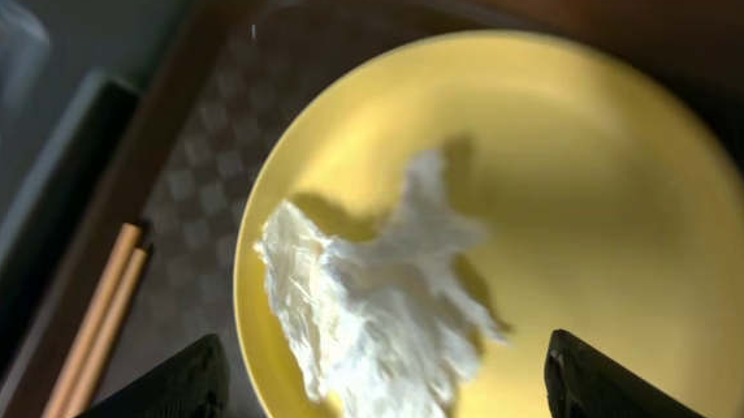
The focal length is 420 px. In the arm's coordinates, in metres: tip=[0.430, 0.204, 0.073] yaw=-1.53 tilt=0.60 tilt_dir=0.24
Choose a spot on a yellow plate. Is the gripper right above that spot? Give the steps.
Yellow plate: pixel (621, 258)
Spot straight below the gripper: (401, 336)
Offset right in the picture ≈ 0.082 m
Offset up in the picture ≈ 0.029 m
Picture right, in the arm's axes = (cos(yaw), sin(yaw)) = (cos(-1.53), sin(-1.53)) = (0.041, -0.999)
Picture up, in the arm's axes = (-sin(yaw), cos(yaw)) = (0.999, 0.041)
Move = offset right × picture right + offset up × picture up = 0.082 × (0.041, -0.999) + 0.029 × (0.999, 0.041) = (0.032, -0.081) m
New position = tip + move = (0.430, 0.204) + (0.032, -0.081) = (0.462, 0.123) m
Length of the move = √(0.032² + (-0.081)²) = 0.087 m
Lined up (within 0.02 m)? 0.087 ≥ 0.02, so no
